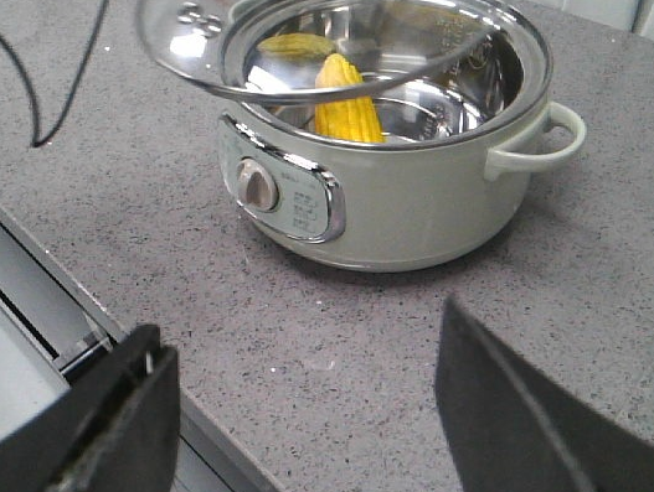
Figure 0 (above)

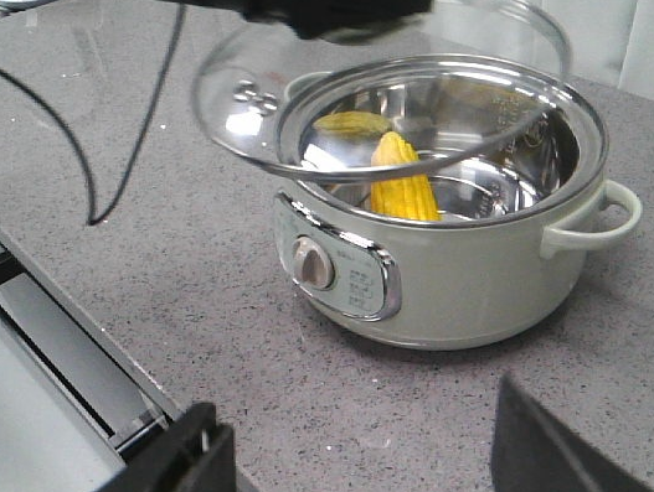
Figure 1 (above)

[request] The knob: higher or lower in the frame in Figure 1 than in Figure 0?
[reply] lower
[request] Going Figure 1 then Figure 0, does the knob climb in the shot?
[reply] yes
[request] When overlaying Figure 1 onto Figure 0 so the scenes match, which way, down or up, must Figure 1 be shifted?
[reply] up
